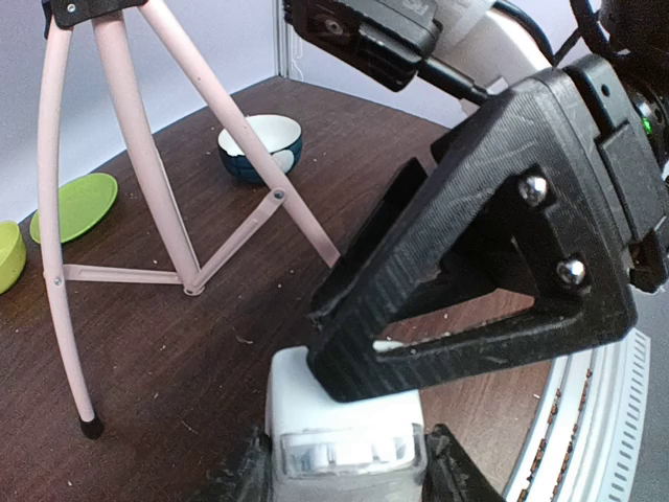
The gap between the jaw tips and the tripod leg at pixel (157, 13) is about 21 cm.
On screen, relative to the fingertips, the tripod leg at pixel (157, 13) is higher.
